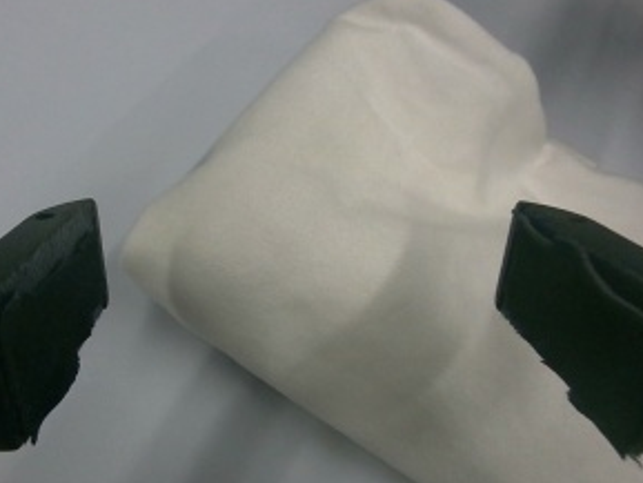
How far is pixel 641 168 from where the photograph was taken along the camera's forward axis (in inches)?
8.42

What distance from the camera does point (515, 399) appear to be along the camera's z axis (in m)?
0.13

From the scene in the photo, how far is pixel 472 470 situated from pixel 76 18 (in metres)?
0.20

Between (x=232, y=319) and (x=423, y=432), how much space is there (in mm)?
58

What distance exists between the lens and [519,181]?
0.551 feet

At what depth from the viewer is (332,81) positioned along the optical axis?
0.14 metres

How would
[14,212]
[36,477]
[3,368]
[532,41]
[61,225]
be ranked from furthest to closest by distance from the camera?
[532,41], [14,212], [36,477], [61,225], [3,368]

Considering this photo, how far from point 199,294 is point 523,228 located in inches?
2.86

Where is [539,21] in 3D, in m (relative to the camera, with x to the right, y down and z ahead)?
(0.105, -0.107, 0.246)

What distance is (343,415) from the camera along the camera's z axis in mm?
127

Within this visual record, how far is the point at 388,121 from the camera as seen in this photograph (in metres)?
0.14

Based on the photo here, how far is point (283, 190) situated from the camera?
0.378 ft

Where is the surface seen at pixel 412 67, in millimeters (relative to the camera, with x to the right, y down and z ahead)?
(26, -51, 146)

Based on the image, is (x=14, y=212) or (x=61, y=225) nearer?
(x=61, y=225)

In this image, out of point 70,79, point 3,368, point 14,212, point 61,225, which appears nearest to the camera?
point 3,368

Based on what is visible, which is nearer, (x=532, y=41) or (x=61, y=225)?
(x=61, y=225)

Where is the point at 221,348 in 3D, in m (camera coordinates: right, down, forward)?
(-0.027, 0.028, 0.125)

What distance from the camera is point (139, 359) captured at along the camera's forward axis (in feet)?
0.43

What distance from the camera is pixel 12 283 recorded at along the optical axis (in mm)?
64

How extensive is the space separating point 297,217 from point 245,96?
85mm

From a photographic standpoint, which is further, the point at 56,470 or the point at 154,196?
the point at 154,196

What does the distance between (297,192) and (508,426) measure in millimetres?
81

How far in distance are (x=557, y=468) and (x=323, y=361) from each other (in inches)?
2.68
